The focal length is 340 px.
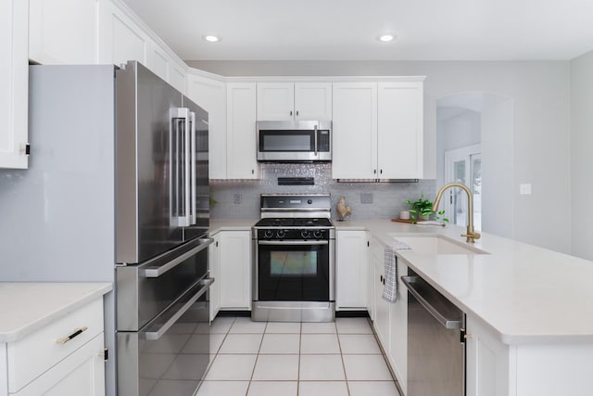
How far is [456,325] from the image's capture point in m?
1.12

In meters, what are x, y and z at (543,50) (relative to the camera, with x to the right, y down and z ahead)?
(2.42, -1.45, 3.34)

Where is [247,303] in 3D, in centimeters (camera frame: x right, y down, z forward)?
(-45, 98, 317)

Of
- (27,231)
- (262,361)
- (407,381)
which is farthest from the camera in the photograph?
(262,361)

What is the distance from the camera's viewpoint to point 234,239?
3.14 meters

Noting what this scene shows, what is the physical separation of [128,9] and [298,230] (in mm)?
2033

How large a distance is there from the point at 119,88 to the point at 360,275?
2.48 metres

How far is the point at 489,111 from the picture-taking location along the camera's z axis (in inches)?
160

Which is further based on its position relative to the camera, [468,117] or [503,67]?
[468,117]

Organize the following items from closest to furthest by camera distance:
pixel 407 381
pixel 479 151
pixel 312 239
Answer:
pixel 407 381
pixel 312 239
pixel 479 151

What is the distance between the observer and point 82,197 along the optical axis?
1341 mm

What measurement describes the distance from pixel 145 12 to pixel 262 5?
924 millimetres

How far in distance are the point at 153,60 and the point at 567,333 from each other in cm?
276

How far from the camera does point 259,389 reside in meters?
2.10

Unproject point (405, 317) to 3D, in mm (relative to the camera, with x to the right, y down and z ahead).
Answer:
(580, 637, 1813)

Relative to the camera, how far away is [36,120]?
1.33 metres

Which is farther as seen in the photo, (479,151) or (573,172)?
(479,151)

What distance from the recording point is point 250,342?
274 cm

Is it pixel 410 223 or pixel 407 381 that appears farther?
pixel 410 223

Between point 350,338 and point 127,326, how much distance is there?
6.30ft

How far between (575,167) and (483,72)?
4.53ft

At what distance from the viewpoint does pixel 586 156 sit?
3.44m

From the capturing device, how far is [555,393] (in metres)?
0.85
